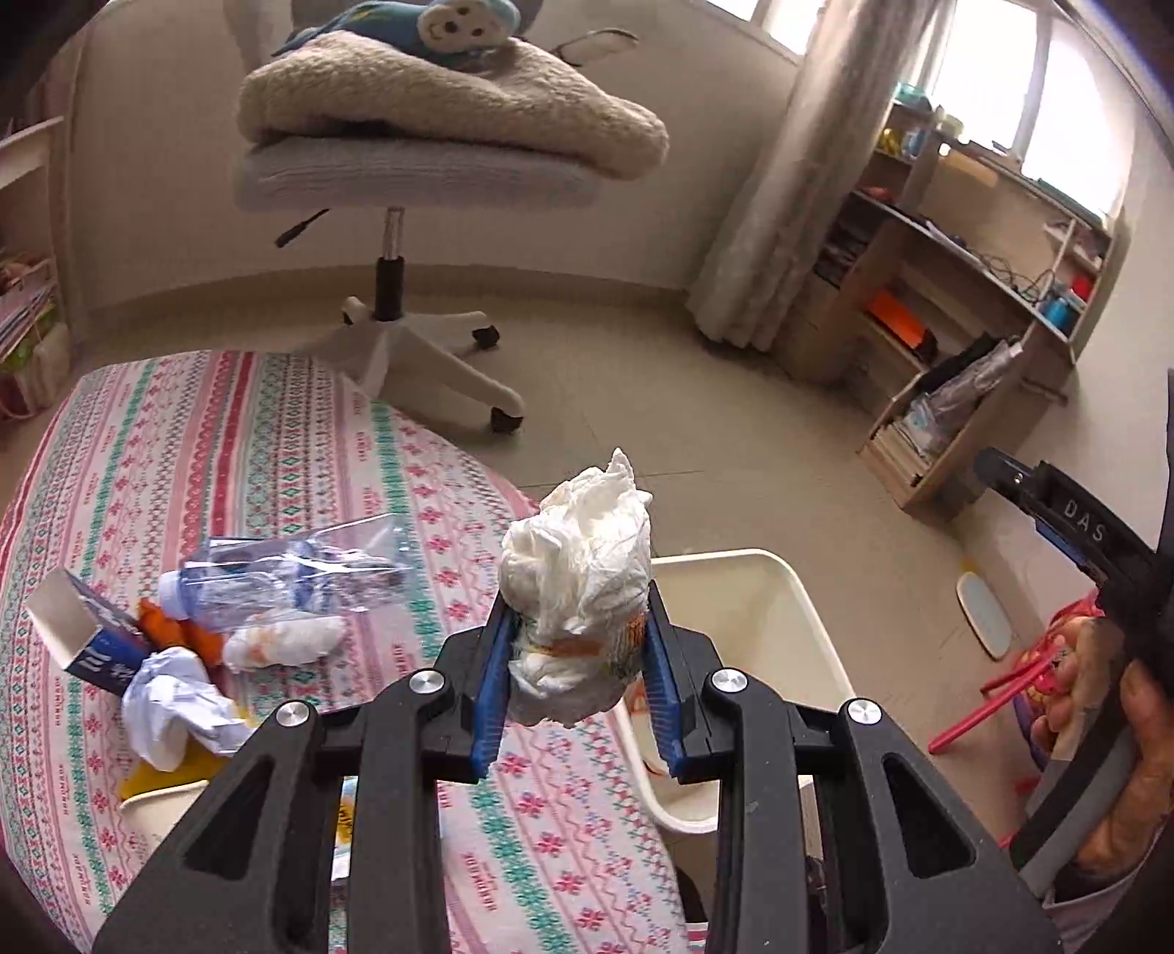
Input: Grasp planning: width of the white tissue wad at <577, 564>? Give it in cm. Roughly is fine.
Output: My estimate is 3cm.
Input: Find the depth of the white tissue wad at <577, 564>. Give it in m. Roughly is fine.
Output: It's 0.09m away.
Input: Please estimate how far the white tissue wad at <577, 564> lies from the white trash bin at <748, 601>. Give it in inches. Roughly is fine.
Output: About 16in apart.
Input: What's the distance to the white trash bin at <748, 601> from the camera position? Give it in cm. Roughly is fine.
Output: About 44cm.
